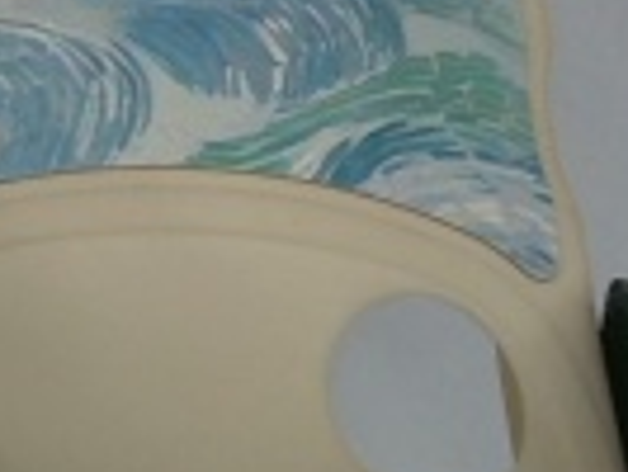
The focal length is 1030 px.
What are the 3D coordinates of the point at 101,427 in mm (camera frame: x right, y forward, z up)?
(-16, 77, -15)

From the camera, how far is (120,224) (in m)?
0.080

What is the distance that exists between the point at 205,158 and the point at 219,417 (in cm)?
2.1

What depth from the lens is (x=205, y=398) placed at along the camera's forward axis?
0.079 metres

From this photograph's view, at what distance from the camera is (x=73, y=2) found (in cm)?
8.7

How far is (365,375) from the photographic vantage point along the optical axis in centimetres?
25.4

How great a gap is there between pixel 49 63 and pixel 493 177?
0.039m

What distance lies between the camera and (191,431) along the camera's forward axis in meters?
0.079

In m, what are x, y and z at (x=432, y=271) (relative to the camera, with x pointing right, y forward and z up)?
(0.009, 0.088, -0.003)

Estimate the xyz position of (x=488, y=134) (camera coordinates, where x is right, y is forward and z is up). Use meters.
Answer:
(0.014, 0.094, 0.009)

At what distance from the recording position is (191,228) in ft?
0.267

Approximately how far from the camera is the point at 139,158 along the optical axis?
8.3cm

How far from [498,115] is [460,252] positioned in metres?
0.013

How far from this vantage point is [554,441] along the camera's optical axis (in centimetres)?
9.0

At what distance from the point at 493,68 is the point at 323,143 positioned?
0.019 meters

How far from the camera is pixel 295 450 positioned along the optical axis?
0.080m

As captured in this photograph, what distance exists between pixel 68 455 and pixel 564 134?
0.219 metres
